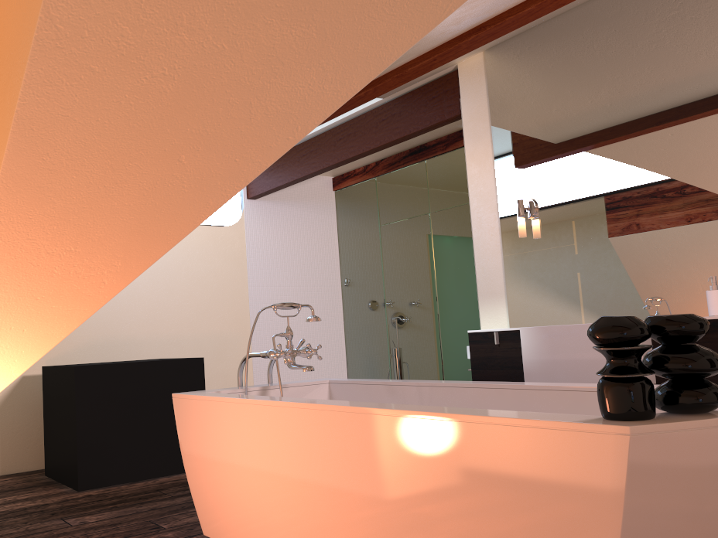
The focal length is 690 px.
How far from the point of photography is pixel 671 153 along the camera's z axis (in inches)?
127

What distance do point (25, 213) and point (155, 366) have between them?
3226 mm

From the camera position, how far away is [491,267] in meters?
4.06

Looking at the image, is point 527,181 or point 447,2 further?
point 527,181

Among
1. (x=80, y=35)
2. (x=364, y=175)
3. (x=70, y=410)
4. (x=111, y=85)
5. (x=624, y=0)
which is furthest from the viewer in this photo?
(x=364, y=175)

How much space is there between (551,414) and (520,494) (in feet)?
0.60

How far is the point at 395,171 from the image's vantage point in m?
6.36

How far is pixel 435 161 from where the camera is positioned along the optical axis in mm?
5959

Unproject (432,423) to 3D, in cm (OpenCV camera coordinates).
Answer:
(18, 38, 166)

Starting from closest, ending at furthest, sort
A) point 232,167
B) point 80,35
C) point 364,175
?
point 80,35 → point 232,167 → point 364,175

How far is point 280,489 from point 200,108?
1.33 metres

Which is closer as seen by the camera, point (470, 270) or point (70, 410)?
point (70, 410)

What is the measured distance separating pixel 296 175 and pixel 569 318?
9.51 ft

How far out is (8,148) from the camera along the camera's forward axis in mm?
1319

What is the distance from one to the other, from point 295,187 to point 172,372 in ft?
8.99

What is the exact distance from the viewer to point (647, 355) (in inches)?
55.6

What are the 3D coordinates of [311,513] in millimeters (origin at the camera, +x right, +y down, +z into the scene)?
(-147, 755, 2092)

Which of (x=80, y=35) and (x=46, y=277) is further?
(x=46, y=277)

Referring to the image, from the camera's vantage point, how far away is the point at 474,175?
165 inches

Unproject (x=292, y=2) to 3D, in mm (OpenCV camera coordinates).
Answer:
(-125, -499, 1298)

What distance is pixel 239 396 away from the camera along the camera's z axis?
2.52 m

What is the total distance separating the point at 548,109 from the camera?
378 cm

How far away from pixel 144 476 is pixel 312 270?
2.87 m
